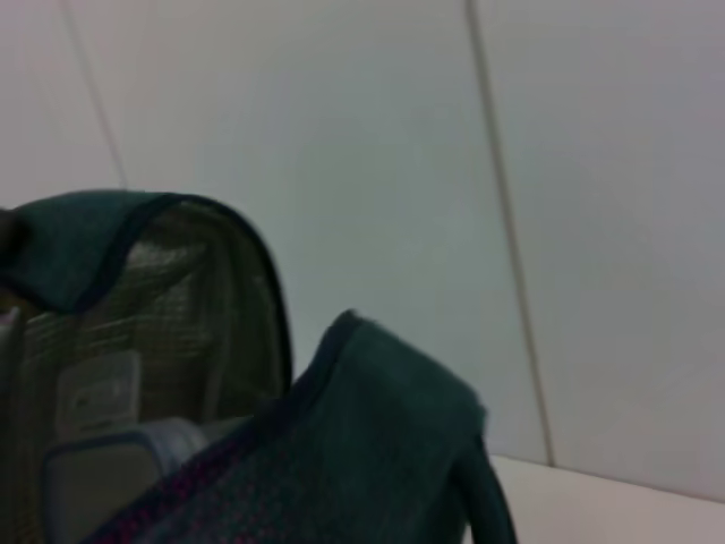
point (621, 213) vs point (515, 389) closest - point (621, 213)
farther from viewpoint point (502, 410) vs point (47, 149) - point (47, 149)
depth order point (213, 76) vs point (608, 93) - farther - point (213, 76)
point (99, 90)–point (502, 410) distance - 15.1 inches
